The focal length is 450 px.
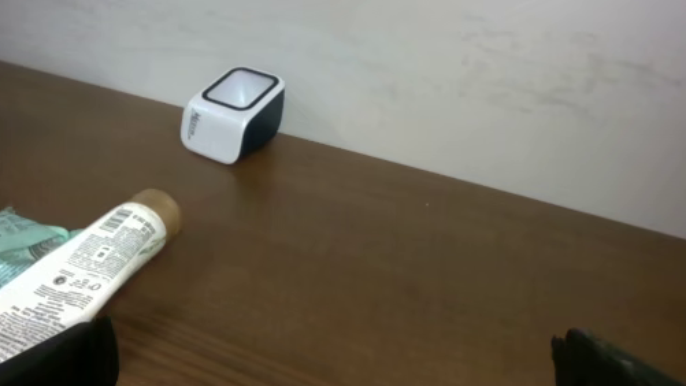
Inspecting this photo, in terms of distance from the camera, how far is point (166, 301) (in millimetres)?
332

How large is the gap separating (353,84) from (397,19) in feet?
0.331

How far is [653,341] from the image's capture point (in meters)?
0.400

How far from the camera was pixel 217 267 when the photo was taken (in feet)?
1.237

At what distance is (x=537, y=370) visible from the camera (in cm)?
34.3

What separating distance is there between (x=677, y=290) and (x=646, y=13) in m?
0.304

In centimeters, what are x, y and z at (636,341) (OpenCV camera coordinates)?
(25.5, 13.0, 39.5)

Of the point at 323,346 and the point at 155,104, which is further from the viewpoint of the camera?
the point at 155,104

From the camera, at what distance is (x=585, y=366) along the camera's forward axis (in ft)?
0.279

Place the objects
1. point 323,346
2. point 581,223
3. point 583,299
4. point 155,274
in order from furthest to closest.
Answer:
point 581,223, point 583,299, point 155,274, point 323,346

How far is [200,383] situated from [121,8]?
587 mm

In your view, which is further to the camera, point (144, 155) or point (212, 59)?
point (212, 59)

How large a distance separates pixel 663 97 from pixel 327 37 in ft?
1.351

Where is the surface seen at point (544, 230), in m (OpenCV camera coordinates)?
(0.243, 0.045, 0.545)

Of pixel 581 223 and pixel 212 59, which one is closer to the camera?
pixel 581 223

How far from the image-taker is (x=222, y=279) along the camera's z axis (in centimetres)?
36.5

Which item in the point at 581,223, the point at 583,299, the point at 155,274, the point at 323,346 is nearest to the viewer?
the point at 323,346

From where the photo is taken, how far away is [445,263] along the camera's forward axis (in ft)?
1.461

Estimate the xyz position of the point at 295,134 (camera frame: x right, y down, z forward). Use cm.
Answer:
(-7.2, -8.7, 66.5)

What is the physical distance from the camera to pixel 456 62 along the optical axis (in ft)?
1.859

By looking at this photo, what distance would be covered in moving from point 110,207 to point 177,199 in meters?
0.064

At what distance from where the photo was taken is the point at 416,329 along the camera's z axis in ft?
1.176

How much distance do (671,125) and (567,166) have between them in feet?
0.394
